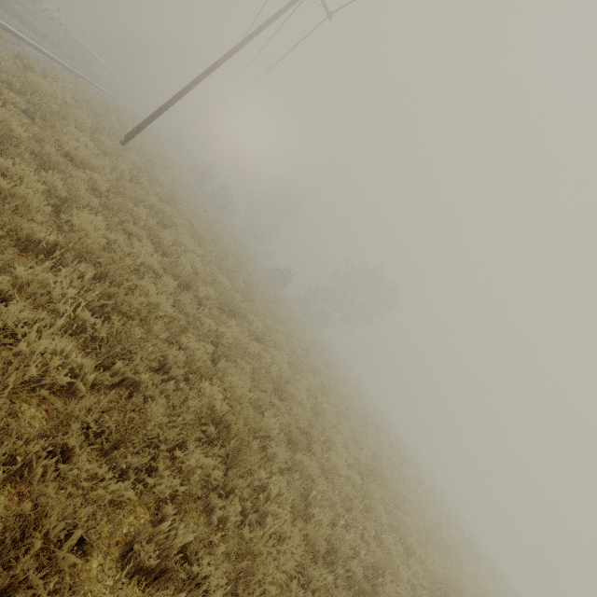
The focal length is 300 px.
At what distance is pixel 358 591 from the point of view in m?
4.68

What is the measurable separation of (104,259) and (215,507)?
405 centimetres

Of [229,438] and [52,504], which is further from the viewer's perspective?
[229,438]

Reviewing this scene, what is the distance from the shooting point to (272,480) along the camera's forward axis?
16.1 ft

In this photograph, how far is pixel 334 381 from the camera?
1844cm

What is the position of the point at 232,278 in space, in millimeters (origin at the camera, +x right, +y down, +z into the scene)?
(-3045, -929, 13820)

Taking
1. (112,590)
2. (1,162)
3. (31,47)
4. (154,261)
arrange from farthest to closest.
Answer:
(31,47), (154,261), (1,162), (112,590)

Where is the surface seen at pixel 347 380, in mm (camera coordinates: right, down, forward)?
(4501, 7502, 27438)

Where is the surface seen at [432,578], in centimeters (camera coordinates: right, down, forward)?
(349, 731, 778)

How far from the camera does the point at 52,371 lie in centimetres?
284

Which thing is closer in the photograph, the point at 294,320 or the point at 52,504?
the point at 52,504

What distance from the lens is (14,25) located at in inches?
474

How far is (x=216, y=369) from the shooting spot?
19.5 feet

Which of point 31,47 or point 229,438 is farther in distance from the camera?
point 31,47

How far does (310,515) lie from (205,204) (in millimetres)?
28289

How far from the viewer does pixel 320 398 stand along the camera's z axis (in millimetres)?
11305

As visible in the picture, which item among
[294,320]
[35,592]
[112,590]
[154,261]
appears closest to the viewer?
[35,592]

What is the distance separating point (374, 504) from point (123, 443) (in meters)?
6.89

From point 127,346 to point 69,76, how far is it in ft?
66.3

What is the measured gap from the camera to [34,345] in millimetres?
2523

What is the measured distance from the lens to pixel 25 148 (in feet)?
18.0
